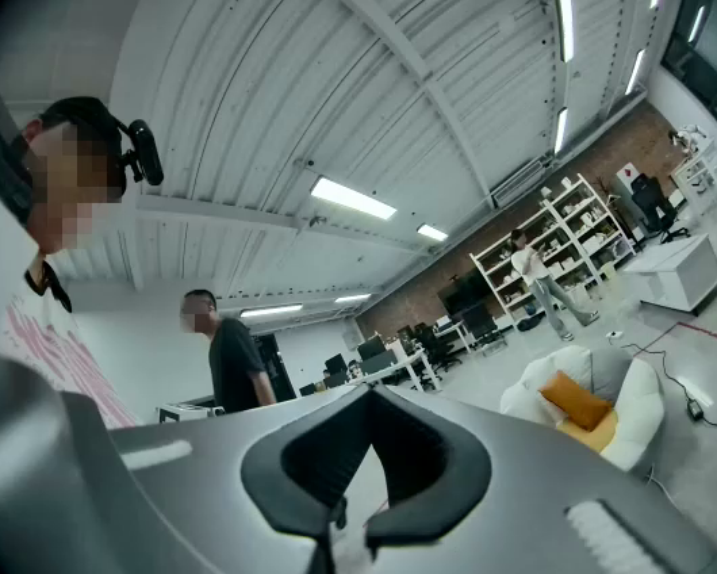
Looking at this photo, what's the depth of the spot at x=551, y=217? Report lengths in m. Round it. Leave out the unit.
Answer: 3.1
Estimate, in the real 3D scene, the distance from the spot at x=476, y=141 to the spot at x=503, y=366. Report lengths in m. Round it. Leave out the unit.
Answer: 3.3
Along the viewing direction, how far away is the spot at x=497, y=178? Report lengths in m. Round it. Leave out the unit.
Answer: 3.2
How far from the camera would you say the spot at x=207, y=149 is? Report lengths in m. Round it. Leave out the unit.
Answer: 1.2
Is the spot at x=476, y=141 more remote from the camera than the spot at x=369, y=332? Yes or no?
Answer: No
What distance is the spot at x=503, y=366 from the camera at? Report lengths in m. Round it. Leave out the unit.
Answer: 2.4
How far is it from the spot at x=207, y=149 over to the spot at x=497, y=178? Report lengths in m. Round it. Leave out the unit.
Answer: 4.5
